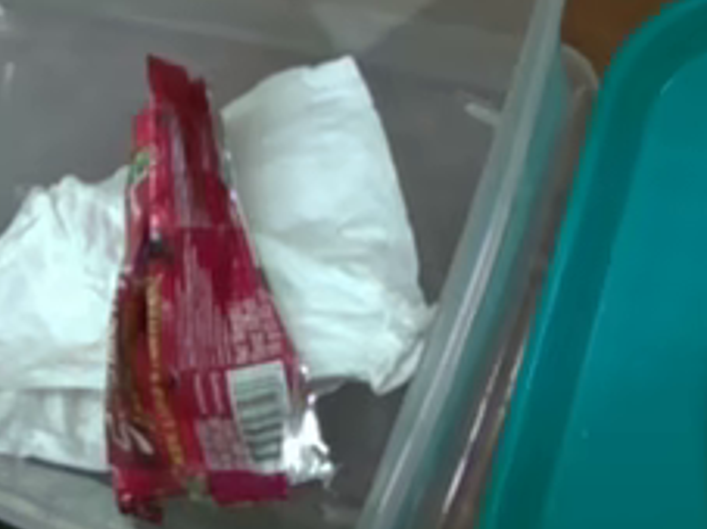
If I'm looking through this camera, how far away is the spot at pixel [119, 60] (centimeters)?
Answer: Looks like 40.8 cm.
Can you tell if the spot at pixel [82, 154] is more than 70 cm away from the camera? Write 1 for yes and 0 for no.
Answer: 0
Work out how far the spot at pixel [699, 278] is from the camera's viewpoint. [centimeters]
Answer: Its depth is about 30.9 cm.
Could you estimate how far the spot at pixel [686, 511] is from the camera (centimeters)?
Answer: 29.4 cm from the camera.
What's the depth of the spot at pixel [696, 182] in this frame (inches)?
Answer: 12.4 in, roughly.
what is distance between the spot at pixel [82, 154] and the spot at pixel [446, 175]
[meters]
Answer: About 0.152 m apart.
